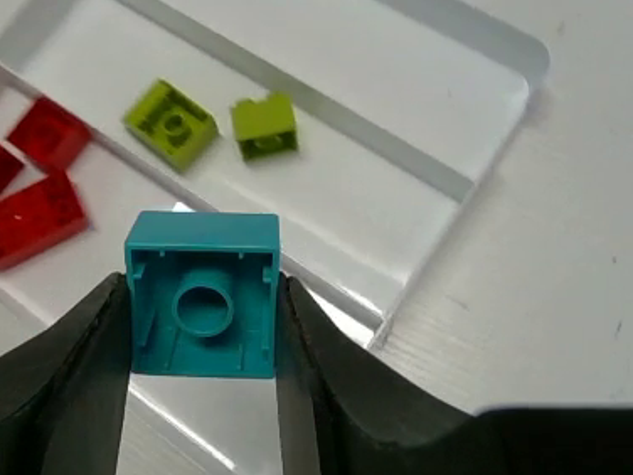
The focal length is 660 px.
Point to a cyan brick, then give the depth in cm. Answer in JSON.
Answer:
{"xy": [202, 298], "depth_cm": 14.1}

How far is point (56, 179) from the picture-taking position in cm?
33.9

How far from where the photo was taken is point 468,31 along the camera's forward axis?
1.192ft

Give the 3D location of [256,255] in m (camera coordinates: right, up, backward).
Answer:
(-0.013, -0.004, -0.140)

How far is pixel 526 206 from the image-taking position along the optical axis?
0.35 metres

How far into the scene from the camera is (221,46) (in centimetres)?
36.1

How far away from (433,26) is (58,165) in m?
0.22

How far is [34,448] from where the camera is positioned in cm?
7.0

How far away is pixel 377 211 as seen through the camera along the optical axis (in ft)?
1.16

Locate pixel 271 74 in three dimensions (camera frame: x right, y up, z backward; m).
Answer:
(-0.025, 0.088, -0.354)

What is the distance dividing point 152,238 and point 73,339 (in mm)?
37

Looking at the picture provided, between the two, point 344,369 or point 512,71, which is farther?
point 512,71

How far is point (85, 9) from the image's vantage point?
15.29 inches

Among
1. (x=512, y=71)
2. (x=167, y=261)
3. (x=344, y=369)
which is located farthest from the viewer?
(x=512, y=71)

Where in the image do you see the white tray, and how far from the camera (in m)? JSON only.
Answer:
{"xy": [334, 14], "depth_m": 0.382}

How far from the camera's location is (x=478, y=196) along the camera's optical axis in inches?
13.97

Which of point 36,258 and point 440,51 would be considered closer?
point 36,258

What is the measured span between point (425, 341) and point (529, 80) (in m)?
0.15

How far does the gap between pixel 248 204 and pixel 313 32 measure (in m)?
0.11
